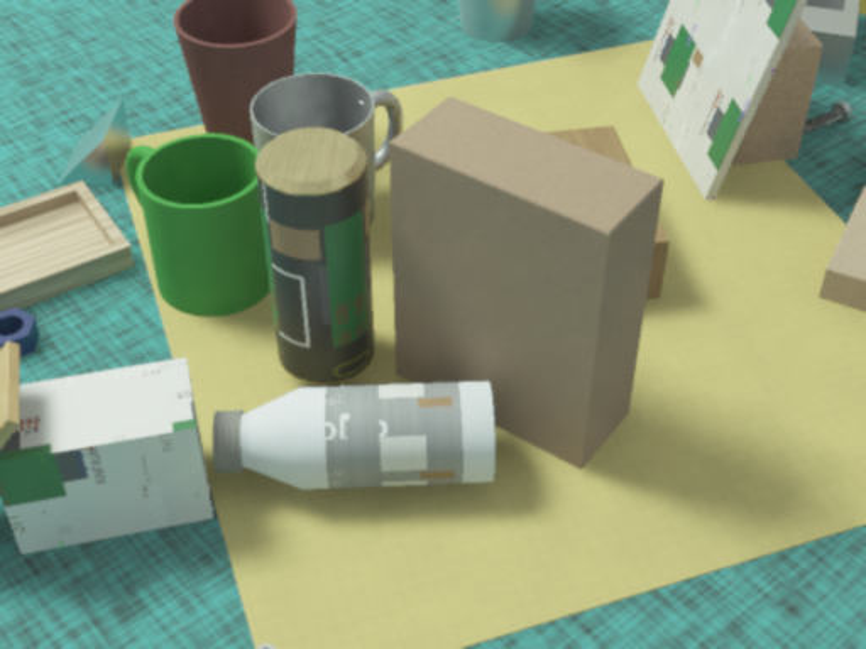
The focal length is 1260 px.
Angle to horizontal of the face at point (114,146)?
Approximately 90 deg
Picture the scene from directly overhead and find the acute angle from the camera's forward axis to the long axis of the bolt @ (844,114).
Approximately 58 deg
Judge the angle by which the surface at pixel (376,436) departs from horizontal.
Approximately 44 deg
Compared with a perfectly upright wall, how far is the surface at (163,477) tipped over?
Approximately 0 deg
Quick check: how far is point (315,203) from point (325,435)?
Approximately 109 mm
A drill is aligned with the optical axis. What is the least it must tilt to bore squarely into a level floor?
Approximately 47 deg
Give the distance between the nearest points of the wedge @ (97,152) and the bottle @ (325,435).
Approximately 248 mm
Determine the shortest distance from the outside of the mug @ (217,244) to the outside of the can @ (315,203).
Approximately 34 mm
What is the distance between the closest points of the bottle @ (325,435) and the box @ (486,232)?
Approximately 4 mm
